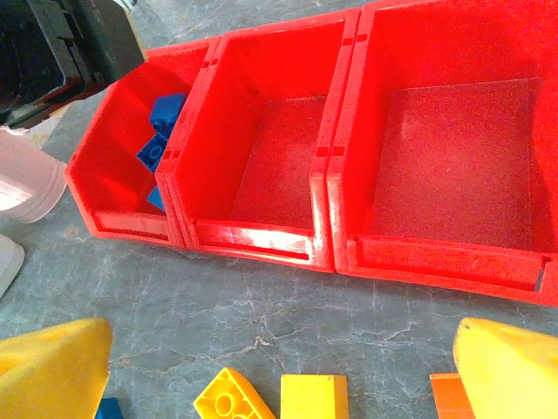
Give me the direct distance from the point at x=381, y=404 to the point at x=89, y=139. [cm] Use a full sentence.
Going straight from the point at x=381, y=404 to the point at x=89, y=139 covers 31.3 cm.

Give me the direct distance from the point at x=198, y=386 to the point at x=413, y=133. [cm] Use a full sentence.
Going straight from the point at x=198, y=386 to the point at x=413, y=133 covers 25.2 cm.

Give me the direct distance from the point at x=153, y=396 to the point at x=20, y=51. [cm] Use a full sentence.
Going straight from the point at x=153, y=396 to the point at x=20, y=51 covers 24.4 cm.

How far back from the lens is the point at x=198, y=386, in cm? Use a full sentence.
Measured from the camera, the point at x=198, y=386 is 24.9 cm away.

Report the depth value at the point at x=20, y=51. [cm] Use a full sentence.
Measured from the camera, the point at x=20, y=51 is 17.5 cm away.

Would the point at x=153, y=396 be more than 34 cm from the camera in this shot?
No

